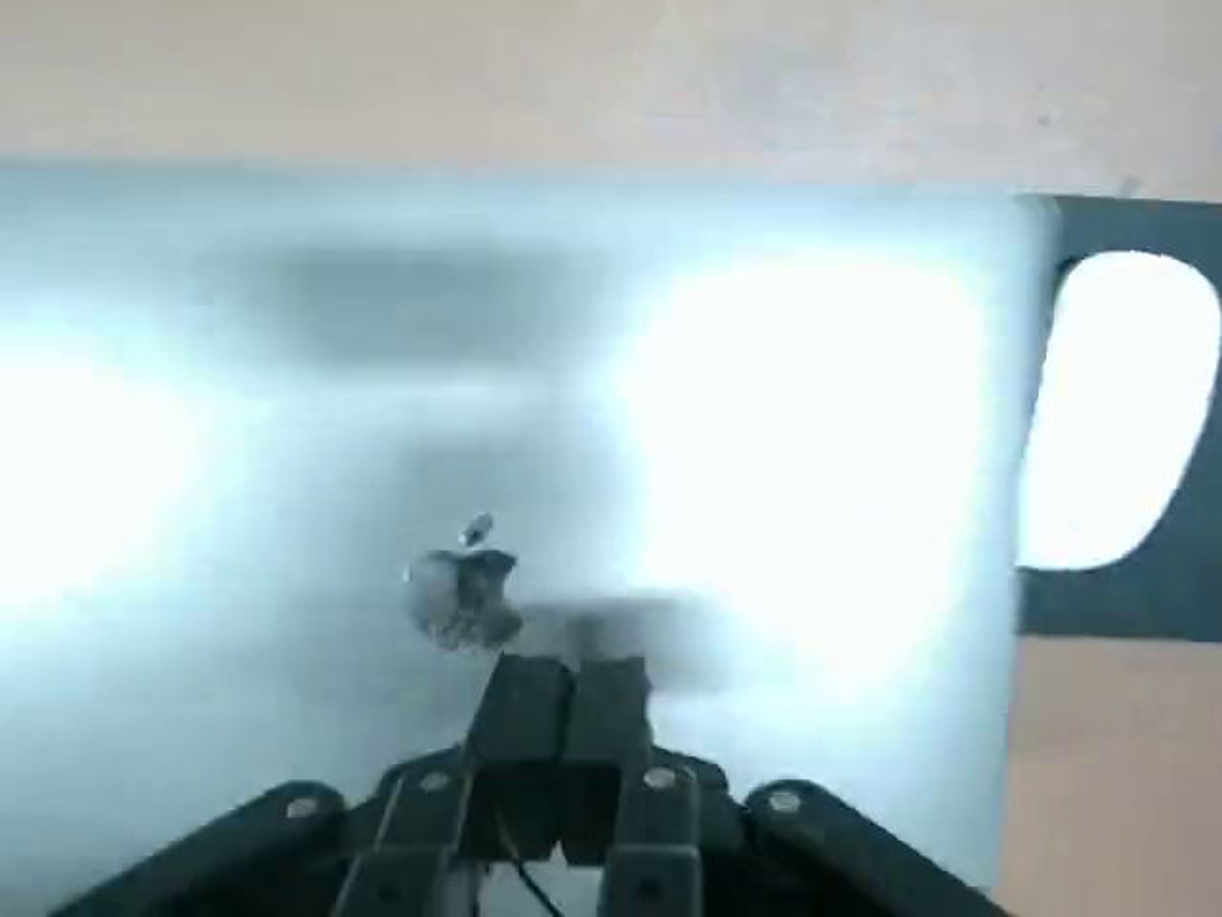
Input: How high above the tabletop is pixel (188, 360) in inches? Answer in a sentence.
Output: Relative to the tabletop, the height of pixel (188, 360) is 1.5 inches.
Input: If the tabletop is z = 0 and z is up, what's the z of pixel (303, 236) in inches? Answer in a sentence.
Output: Relative to the tabletop, the height of pixel (303, 236) is 1.2 inches.
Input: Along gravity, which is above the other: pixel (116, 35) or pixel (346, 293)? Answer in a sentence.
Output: The one that's higher is pixel (346, 293).
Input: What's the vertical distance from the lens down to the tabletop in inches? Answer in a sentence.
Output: The camera is 10.2 inches above the tabletop.
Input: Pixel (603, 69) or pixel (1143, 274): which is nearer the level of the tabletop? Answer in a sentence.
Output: Of pixel (603, 69) and pixel (1143, 274), pixel (603, 69) is lower.
